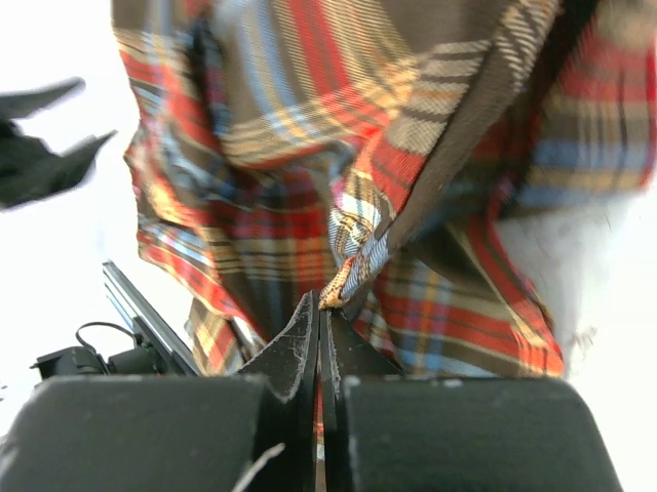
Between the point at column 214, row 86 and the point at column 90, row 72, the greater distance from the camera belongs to the point at column 90, row 72.
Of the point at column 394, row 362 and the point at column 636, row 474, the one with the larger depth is the point at column 394, row 362.
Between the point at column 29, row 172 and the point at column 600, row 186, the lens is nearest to the point at column 600, row 186.
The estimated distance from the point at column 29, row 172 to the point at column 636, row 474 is 465 mm.
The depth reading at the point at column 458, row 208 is 162 mm.
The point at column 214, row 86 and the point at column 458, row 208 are 126 mm apart.
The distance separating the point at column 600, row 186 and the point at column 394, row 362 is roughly 147 mm.
